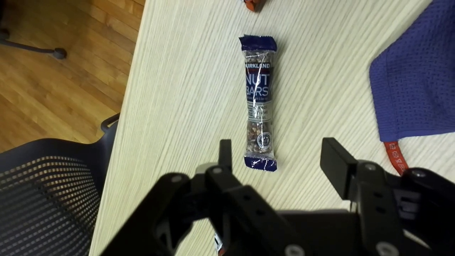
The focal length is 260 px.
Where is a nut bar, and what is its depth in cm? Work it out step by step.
Position in the image: (259, 96)
Endpoints: (257, 36), (263, 170)
Apparent size = √((263 − 257)² + (170 − 36)²) = 134 px
Physical size ≈ 16.2 cm
Distance from the camera = focal length × physical size / apparent size = 260 × 16.2 / 134 = 31.4 cm
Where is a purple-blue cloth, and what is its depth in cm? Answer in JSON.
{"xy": [419, 78], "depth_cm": 25.3}
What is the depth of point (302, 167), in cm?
32.5
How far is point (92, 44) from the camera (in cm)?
136.1
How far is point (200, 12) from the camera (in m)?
0.34
